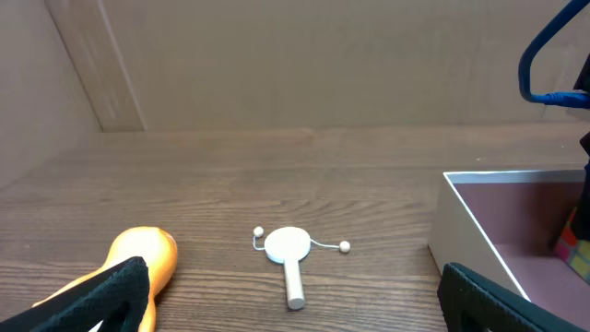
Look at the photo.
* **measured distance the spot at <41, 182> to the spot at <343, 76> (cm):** 54.9
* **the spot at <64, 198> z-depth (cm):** 45.0
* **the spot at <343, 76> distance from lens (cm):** 54.0
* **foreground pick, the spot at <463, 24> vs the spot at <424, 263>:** spot at <424, 263>
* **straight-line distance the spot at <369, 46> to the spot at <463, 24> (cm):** 14.8
